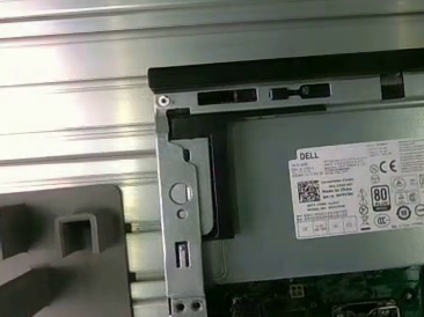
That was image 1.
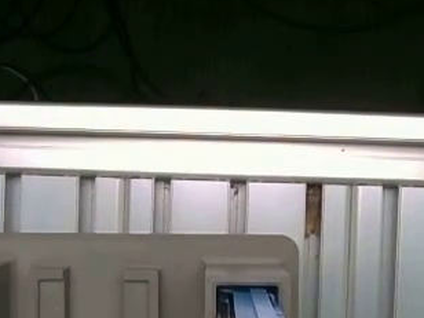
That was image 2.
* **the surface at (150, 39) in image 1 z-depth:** 0.38 m
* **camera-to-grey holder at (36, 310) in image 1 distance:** 0.35 m
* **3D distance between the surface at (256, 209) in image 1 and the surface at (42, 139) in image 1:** 0.23 m
